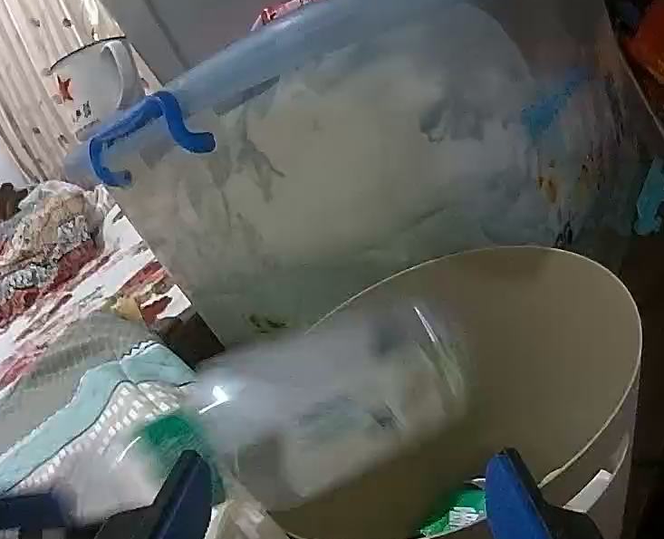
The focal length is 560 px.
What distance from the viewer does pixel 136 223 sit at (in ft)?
1.84

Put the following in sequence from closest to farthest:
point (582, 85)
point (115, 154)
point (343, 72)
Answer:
1. point (343, 72)
2. point (115, 154)
3. point (582, 85)

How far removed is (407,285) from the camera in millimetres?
360

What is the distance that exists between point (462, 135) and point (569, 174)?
16.8 centimetres

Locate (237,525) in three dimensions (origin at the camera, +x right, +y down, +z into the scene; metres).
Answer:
(-0.039, 0.104, 0.208)

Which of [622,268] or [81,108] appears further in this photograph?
[622,268]

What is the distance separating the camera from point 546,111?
0.41 metres

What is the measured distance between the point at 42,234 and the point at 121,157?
123.4cm

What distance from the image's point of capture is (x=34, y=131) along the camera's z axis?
2022 millimetres

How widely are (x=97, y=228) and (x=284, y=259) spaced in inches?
50.07

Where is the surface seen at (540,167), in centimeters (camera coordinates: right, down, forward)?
(15.6, -8.0, 39.8)

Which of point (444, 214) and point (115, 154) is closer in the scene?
point (444, 214)

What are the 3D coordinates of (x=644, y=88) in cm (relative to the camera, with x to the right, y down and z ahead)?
(49.3, -30.3, 76.0)

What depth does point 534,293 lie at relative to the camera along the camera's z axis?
0.31m

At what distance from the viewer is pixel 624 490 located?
0.23 meters

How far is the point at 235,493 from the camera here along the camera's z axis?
222 millimetres

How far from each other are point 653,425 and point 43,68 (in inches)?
79.38

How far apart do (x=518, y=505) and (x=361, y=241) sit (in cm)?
29.4

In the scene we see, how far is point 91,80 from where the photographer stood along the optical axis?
0.49 m

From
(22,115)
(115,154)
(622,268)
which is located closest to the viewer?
(115,154)

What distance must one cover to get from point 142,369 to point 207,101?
0.752 ft

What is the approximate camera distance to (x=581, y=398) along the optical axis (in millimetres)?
295

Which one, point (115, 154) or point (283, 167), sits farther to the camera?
point (115, 154)
